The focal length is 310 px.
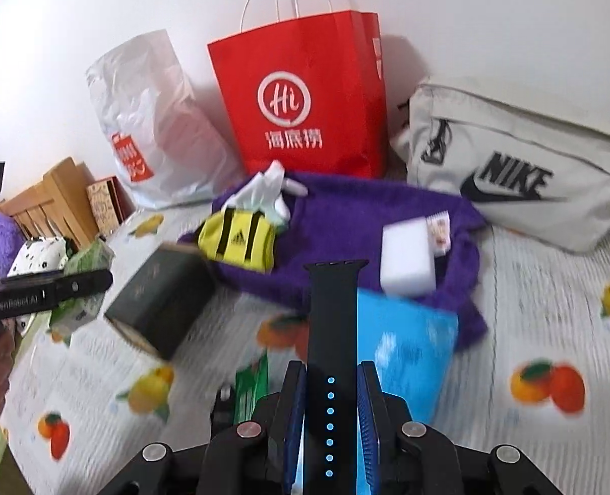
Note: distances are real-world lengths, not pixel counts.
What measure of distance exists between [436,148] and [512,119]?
0.112 m

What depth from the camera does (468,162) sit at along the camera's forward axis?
34.0cm

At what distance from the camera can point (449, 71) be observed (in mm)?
405

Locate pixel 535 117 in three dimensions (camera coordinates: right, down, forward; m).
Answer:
(0.277, -0.177, 0.283)

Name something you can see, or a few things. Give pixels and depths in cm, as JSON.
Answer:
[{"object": "black watch strap", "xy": [331, 402], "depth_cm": 10.5}, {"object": "dark green box", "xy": [159, 301], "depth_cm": 28.4}, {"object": "green packet", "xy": [252, 382], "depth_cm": 23.7}]

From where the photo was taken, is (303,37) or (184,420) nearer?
(184,420)

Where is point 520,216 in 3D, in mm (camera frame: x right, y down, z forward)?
(267, -48, 322)

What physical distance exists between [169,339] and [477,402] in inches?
11.90

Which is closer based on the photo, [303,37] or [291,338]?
[291,338]

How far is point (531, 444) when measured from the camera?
157 mm

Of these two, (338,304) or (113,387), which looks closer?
(338,304)

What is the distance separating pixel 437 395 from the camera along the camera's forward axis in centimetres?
16.9

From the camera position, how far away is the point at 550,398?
179 mm

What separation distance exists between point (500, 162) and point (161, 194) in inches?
21.00

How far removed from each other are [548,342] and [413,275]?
155 millimetres

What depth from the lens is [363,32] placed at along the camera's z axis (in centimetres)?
33.2

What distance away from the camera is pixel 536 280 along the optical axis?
0.914 feet

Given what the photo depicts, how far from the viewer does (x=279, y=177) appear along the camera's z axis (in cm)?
44.3
